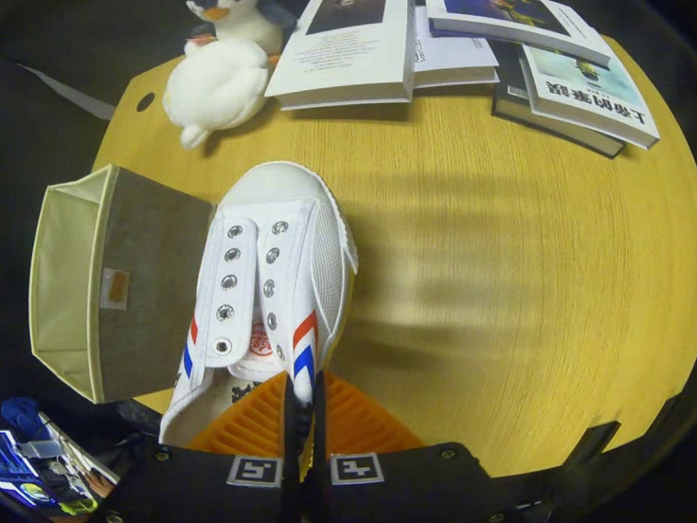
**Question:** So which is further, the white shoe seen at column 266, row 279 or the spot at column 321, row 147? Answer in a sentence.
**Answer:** The farther one is the spot at column 321, row 147.

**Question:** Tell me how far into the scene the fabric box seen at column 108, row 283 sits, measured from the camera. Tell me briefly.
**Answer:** Around 0.220m.

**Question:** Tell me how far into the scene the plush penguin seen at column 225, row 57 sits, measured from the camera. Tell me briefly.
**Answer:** Around 0.292m.

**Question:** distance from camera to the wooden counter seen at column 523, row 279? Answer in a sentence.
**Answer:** The wooden counter seen at column 523, row 279 sits about 0.284m away.

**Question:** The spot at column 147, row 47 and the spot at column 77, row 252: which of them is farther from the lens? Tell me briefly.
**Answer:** the spot at column 147, row 47

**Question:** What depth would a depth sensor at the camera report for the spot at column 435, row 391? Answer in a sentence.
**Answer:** That's 0.290m.

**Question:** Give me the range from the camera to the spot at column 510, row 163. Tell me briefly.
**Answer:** Estimated at 0.299m.

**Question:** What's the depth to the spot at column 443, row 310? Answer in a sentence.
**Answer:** It's 0.301m away.

